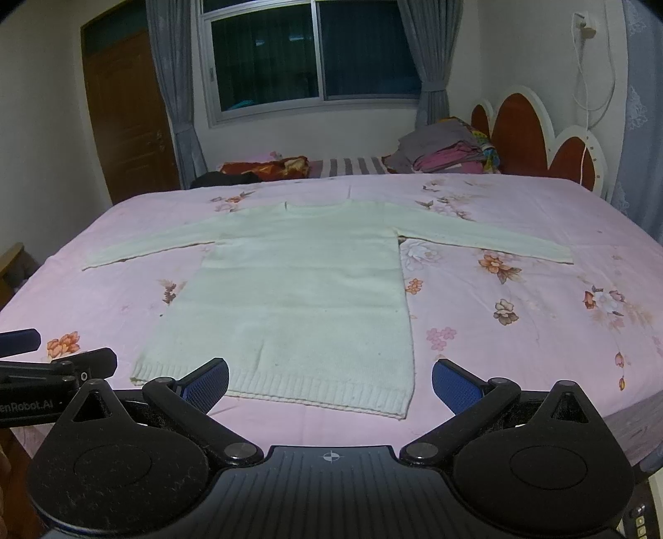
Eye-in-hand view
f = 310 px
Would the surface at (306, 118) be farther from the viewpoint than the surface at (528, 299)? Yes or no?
yes

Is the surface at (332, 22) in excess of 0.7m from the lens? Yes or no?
yes

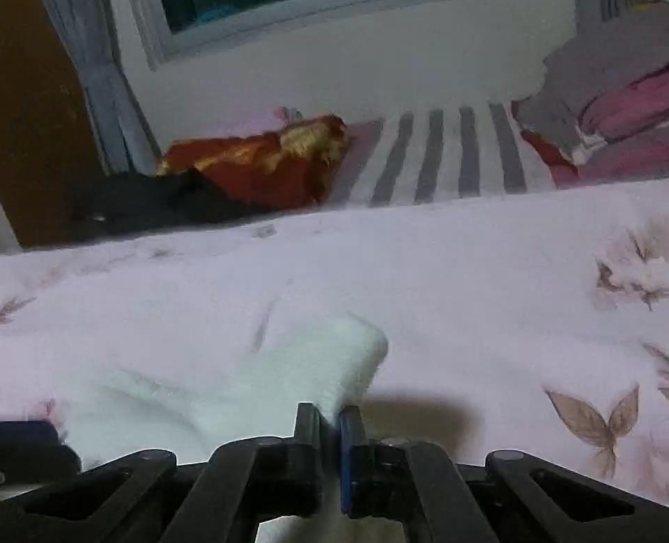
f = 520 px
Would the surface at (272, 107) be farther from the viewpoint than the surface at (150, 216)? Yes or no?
yes

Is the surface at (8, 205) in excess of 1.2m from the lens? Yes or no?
yes

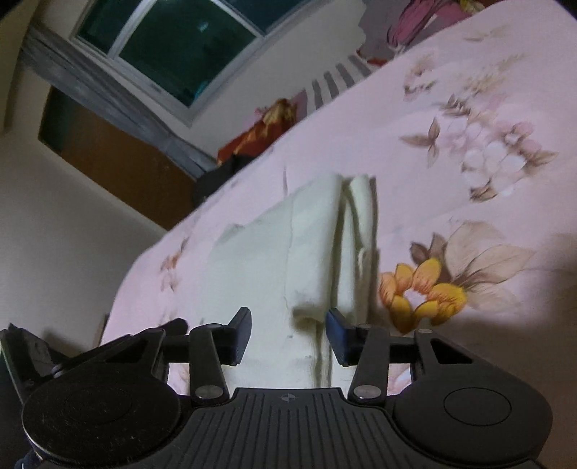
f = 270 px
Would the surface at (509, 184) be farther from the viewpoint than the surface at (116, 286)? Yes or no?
no

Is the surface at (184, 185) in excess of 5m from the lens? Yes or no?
no

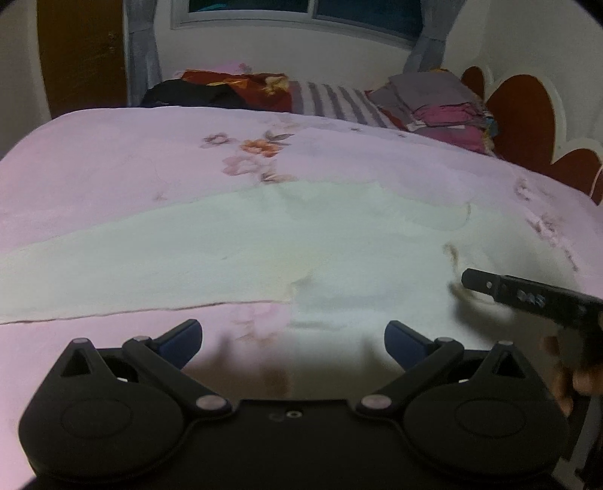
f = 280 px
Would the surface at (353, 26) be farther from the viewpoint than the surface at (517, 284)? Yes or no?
yes

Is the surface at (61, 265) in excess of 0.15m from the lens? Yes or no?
yes

